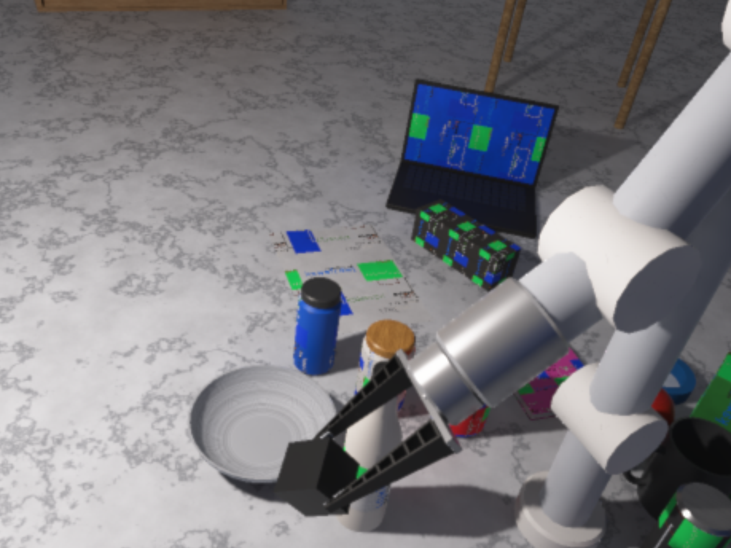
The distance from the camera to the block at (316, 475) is 20.2 inches.
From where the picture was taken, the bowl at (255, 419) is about 35.0 inches away.
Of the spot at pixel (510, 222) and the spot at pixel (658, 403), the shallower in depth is the spot at pixel (658, 403).
